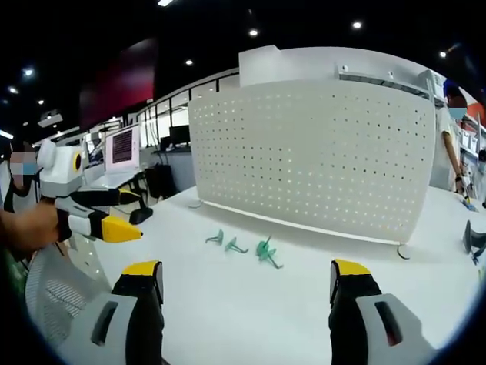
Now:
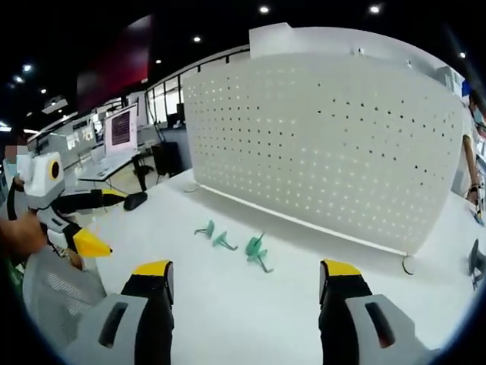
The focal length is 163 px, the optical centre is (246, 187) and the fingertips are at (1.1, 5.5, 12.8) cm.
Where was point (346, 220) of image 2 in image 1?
[341, 219]
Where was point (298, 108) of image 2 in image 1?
[296, 128]
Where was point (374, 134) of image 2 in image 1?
[362, 143]
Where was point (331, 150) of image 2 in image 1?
[325, 160]
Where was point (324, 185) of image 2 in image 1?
[319, 190]
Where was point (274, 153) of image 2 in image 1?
[274, 167]
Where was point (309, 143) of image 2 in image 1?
[306, 156]
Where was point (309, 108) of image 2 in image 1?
[306, 126]
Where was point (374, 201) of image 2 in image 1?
[364, 199]
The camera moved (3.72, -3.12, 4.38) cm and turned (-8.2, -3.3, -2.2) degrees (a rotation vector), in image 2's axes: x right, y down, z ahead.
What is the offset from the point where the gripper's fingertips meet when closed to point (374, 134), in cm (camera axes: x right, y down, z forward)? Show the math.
In image 1: (362, 143)
Lens distortion: too large to triangulate
Depth by eye ≈ 20.0 cm
Right of the camera ≈ 21.7 cm
Down from the camera ≈ -9.0 cm
Offset = (right, down, depth) − fingertips = (21.7, -9.0, 20.0) − (1.1, 5.5, 12.8) = (20.6, -14.5, 7.2) cm
Would the fingertips close on that exact spot? no
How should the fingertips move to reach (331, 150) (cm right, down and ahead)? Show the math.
In image 1: (325, 160)
Lens distortion: too large to triangulate
Depth by eye ≈ 26.4 cm
Right of the camera ≈ 15.5 cm
Down from the camera ≈ -6.8 cm
Offset = (right, down, depth) − fingertips = (15.5, -6.8, 26.4) − (1.1, 5.5, 12.8) = (14.4, -12.3, 13.6) cm
Would the fingertips close on that exact spot? no
